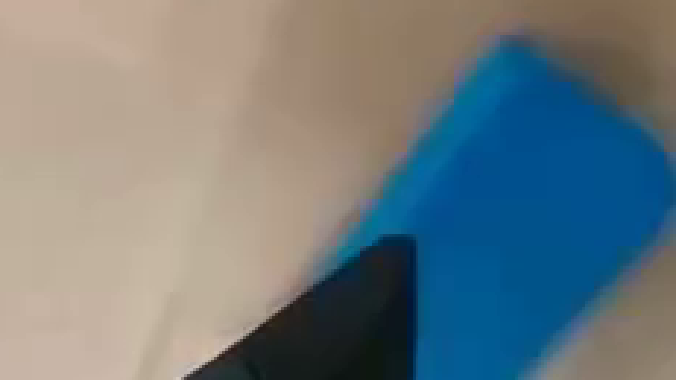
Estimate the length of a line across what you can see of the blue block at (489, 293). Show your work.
Actual size: about 3.1 cm
Edges: (379, 192), (552, 350)
Size in pixels = sqrt((552 - 379)^2 + (350 - 192)^2) = 234 px
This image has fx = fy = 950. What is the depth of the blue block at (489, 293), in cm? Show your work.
Depth = focal length * actual size / size in pixels = 950 * 3.1 / 234 = 12.6 cm
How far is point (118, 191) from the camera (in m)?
0.131
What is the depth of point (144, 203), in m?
0.131
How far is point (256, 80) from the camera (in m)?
0.125
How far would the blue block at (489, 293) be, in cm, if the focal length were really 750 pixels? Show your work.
Depth = focal length * actual size / size in pixels = 750 * 3.1 / 234 = 9.9 cm
